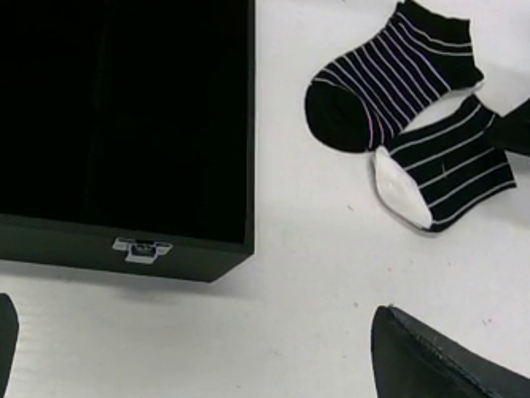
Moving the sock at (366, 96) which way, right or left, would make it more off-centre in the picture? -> right
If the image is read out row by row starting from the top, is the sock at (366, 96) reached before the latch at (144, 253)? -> yes
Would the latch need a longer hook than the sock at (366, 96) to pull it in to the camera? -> no
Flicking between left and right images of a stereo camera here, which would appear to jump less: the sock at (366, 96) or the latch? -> the sock
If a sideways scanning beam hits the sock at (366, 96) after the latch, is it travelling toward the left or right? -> right
